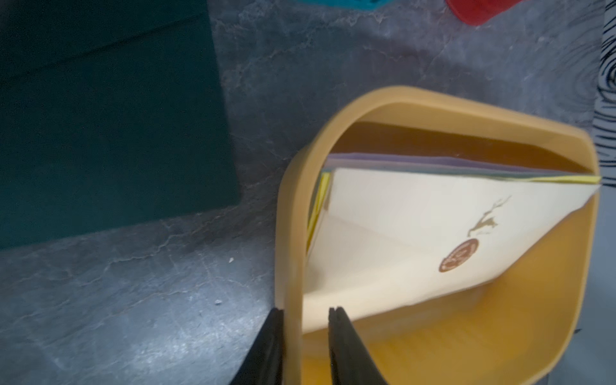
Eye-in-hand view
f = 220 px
[request] Which way should you move, and how far in each direction, so you point directly at the dark green envelope near (x=116, y=153)? Measure in centimetres. Format: JSON Use signs: + is right and up.
[reply] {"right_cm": -8.9, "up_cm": 5.8}
[request] Which direction, left or right, aligns the end effector with the white envelope near (x=415, y=237)? Format: JSON
[reply] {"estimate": "right"}
[request] in the cam frame, jaws up or down toward the white envelope near (x=415, y=237)
Format: JSON
[reply] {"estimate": "up"}
[request] How far back from the lens is the white envelope near (x=415, y=237)? Measure in centimetres. Format: JSON
[reply] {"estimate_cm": 11.5}
